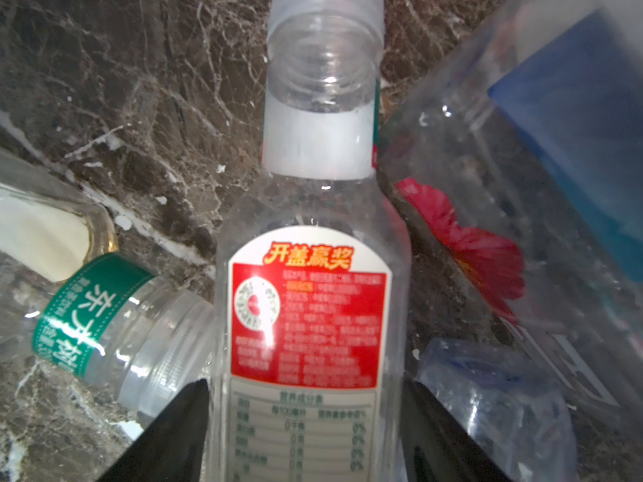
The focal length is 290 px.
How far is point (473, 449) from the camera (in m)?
0.064
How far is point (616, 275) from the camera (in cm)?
7.8
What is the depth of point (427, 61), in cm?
13.5
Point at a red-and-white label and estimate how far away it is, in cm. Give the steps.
Position in the image: (309, 282)
Opposite edges: (229, 353), (382, 354)
Size in the image = sqrt((382 - 229)^2 + (354 - 353)^2) = 153 px
Real size: about 4.0 cm
Distance = focal length * real size / size in the image = 290 * 4.0 / 153 = 7.6 cm
